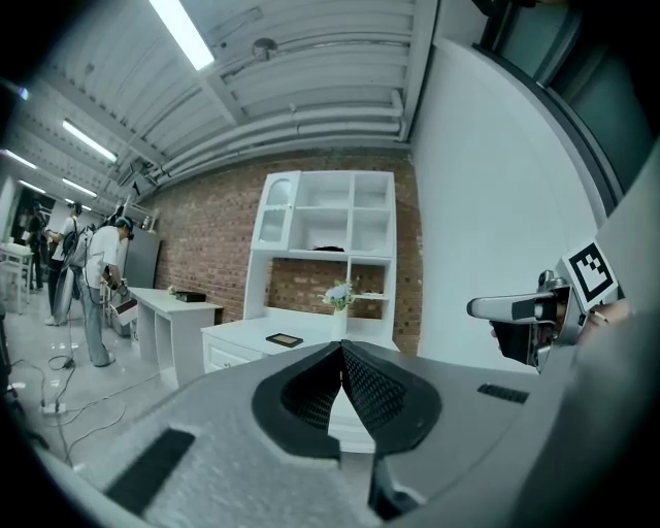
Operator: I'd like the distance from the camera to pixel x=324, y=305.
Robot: 1.20 meters
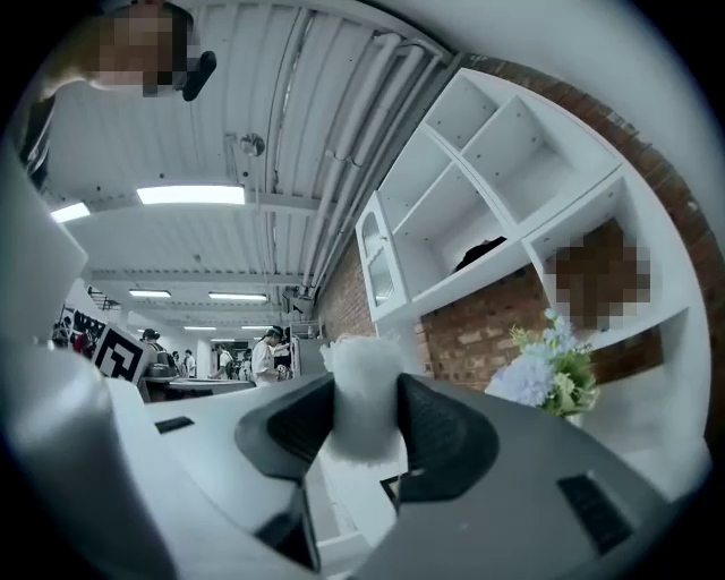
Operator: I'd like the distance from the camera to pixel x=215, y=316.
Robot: 3.54 meters
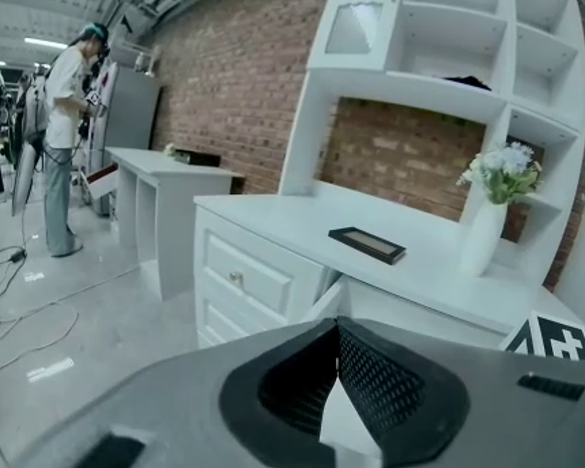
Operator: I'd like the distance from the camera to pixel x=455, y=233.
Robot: 0.63 meters
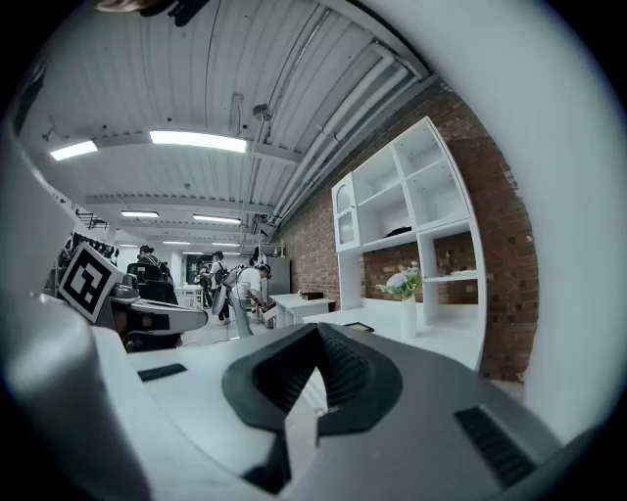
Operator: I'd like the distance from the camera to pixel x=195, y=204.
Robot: 2.75 meters
